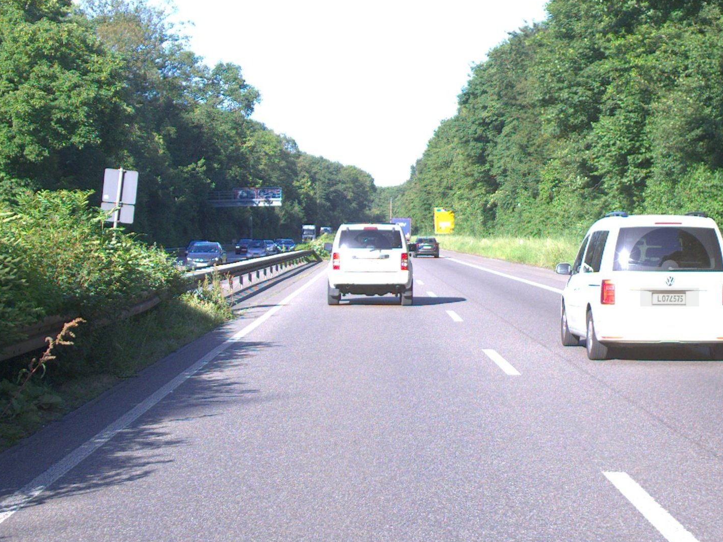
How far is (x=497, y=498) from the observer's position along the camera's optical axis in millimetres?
9872

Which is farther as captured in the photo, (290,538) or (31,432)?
(31,432)

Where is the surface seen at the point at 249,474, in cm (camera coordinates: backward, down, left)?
(-1095, 127, 70)

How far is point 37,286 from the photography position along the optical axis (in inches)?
557

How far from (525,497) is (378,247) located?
2578 cm

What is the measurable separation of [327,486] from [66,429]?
3393mm

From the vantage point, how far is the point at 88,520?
9.17 metres

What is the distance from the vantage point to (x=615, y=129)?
74575 millimetres

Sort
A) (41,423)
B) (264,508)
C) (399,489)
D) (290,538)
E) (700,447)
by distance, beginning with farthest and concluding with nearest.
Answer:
(41,423)
(700,447)
(399,489)
(264,508)
(290,538)

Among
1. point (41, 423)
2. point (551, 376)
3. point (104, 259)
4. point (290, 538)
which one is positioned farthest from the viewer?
point (551, 376)

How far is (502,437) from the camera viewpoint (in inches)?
511

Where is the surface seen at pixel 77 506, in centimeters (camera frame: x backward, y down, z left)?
(-954, 128, 155)

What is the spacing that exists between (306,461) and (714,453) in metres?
2.86

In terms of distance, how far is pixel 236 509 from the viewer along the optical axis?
31.4 feet

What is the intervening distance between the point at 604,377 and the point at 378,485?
8026 millimetres

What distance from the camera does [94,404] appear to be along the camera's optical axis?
50.2 feet

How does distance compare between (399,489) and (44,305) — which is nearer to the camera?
(399,489)

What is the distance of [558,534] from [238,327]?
1826 centimetres

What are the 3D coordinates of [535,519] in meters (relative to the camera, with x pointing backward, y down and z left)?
(-9.15, 1.30, -0.92)

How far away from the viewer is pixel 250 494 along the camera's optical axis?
32.8ft

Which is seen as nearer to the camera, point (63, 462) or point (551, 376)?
point (63, 462)

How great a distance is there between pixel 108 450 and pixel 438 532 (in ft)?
12.5

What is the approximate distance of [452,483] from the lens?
1054cm
